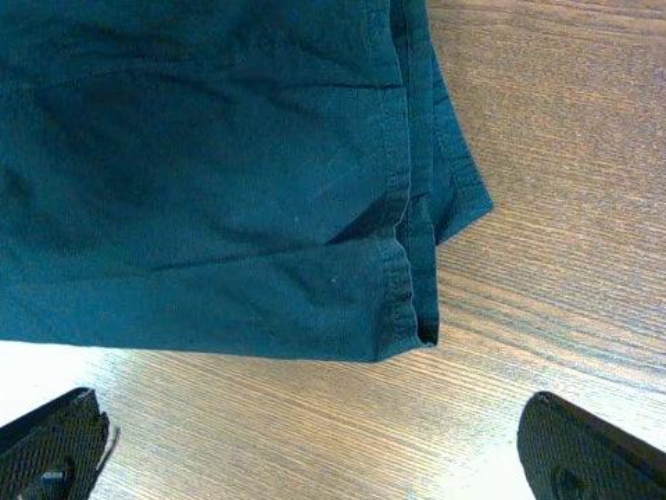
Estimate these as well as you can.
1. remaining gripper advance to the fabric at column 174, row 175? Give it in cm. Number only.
20.7
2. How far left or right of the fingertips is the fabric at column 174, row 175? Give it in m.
left: 0.088
